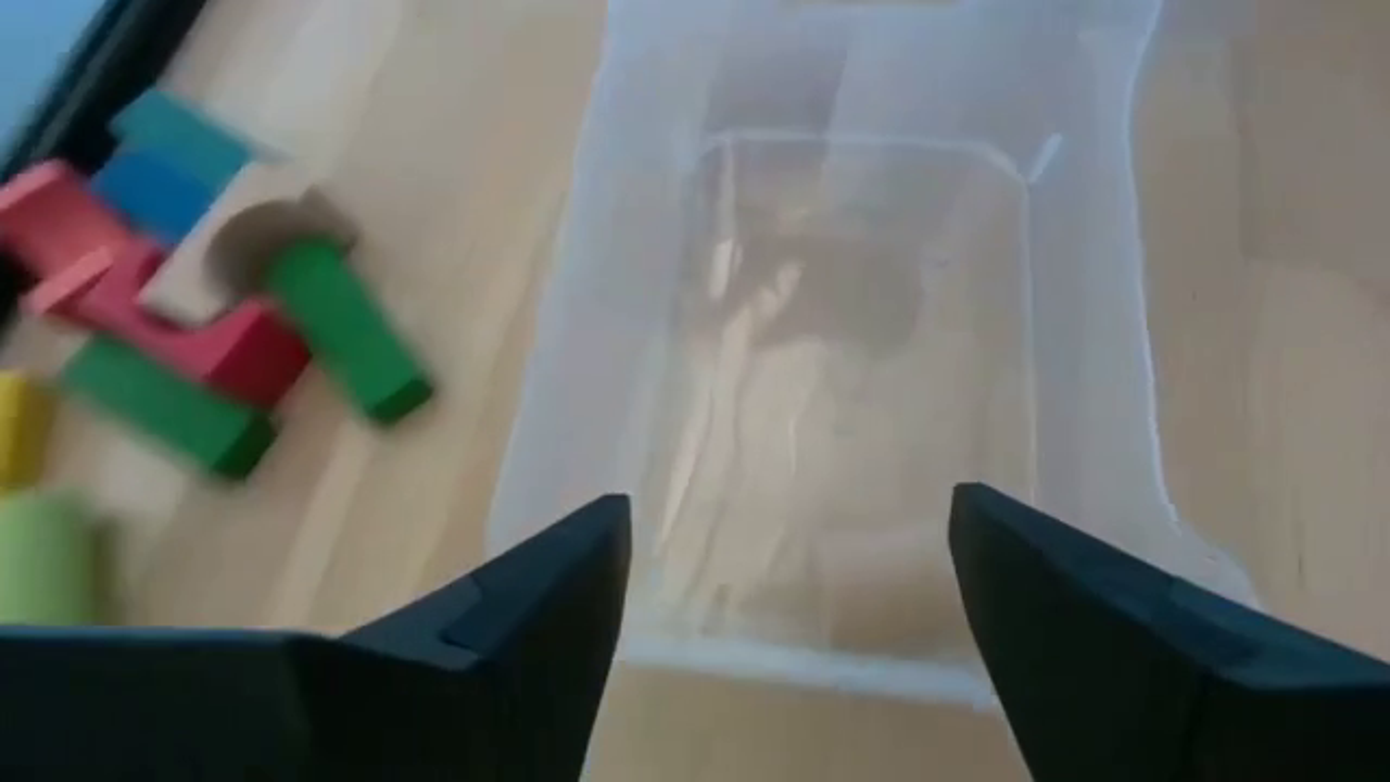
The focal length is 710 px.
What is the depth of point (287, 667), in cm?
3.5
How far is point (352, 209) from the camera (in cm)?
26.8
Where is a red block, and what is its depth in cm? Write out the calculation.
Location: (59, 226)
Edges: (19, 257), (87, 194)
Apparent size = sqrt((87 - 19)**2 + (257 - 194)**2) = 93 px
True size ~ 3.2 cm
Depth = focal length * true size / apparent size = 710 * 3.2 / 93 = 24.4 cm
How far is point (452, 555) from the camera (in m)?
0.22
